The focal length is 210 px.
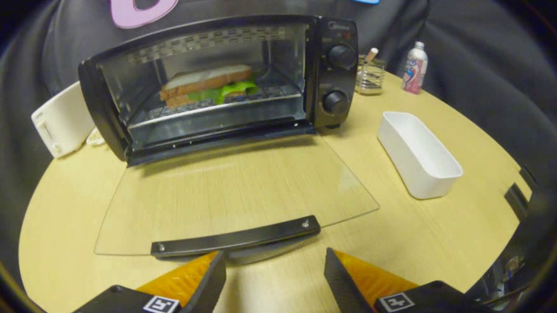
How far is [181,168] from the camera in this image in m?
0.268

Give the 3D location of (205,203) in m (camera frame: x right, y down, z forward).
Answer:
(-0.084, 0.061, 0.222)

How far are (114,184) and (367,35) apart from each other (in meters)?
0.977

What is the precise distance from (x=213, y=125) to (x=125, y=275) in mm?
247

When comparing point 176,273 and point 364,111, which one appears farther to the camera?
point 364,111

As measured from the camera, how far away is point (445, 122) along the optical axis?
374 millimetres

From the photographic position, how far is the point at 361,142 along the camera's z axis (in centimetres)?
29.7

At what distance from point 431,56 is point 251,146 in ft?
3.436

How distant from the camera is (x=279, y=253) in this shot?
6.54 inches

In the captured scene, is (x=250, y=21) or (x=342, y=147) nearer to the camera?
(x=250, y=21)

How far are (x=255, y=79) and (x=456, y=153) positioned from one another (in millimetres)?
384

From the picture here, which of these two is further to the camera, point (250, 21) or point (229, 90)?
point (229, 90)

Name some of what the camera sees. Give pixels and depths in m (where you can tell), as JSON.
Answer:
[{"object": "glass jar", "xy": [370, 76]}, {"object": "round wooden table", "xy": [78, 239]}, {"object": "white toaster-like box", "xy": [61, 119]}, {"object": "white rectangular tray", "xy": [418, 154]}, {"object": "dark handle bar", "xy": [235, 237], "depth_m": 0.155}, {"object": "small bottle", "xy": [415, 67], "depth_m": 0.435}]

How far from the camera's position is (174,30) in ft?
0.518

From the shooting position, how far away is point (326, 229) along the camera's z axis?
192 millimetres

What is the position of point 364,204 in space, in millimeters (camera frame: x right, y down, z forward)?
(96, 60, 214)

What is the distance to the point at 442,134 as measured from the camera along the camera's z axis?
335 millimetres

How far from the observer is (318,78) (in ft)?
0.781
